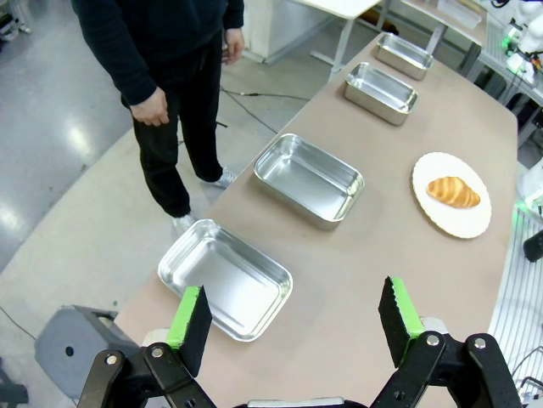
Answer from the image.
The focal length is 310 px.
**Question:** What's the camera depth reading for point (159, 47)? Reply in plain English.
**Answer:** 0.642 m from the camera.

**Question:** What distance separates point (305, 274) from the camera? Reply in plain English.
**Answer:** Point (305, 274) sits about 0.510 m away.

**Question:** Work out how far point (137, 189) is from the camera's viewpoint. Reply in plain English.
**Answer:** Somewhere near 1.584 m.

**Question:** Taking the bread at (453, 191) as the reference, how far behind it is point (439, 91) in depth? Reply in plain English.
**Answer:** Around 0.239 m deeper.

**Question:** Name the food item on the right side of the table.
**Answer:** A croissant.

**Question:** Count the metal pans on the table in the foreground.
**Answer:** There are four metal pans on the table.

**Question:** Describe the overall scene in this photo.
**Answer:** A tan table holds a row of shiny metal pans along its left side and a white plate with a piece of bread on the right. A person in dark clothes stands beside the table, and two black gripper fingers with green tips reach in from the bottom. The setting looks like a lab or workshop with a smooth grey floor and other equipment in the background.

